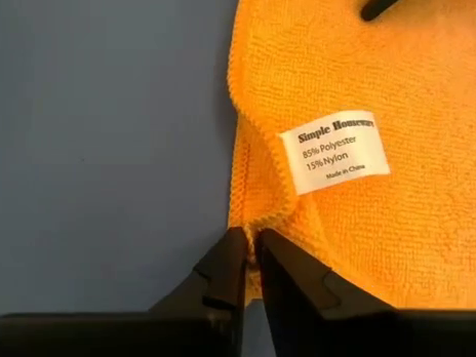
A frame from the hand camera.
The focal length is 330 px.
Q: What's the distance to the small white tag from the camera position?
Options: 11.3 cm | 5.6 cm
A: 11.3 cm
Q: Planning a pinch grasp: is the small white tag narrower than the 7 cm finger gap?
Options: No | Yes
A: Yes
